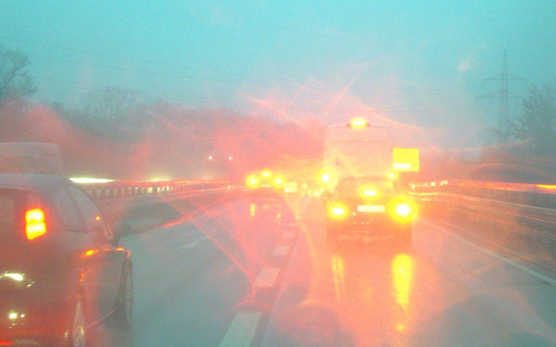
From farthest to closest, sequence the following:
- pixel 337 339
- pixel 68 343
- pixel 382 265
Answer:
pixel 382 265
pixel 337 339
pixel 68 343

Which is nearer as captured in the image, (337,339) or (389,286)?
(337,339)

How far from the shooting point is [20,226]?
7910 mm

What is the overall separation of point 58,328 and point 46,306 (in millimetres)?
217

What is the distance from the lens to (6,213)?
7979mm

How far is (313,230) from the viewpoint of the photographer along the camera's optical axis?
24047 mm

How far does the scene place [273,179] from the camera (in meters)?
65.6

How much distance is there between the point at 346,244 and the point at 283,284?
7769 millimetres

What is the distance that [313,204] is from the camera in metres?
24.1

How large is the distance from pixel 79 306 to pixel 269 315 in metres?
5.17

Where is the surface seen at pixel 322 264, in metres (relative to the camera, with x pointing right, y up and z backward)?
(0.84, -1.70, -24.04)

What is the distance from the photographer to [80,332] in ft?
27.7

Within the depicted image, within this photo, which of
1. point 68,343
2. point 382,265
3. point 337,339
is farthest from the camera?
point 382,265

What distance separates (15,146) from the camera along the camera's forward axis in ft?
25.8

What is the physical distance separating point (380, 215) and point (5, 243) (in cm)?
1649

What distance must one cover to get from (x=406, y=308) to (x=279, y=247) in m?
2.64

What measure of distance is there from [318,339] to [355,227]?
12727 mm

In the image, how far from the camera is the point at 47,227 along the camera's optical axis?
309 inches

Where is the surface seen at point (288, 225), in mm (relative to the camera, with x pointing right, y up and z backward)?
(190, -981, -24128)

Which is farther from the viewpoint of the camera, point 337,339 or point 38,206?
point 337,339

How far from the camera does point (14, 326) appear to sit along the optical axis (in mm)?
7616

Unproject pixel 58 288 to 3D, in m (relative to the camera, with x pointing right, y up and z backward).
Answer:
(-1.32, -0.69, -7.71)

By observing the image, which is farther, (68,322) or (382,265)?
(382,265)
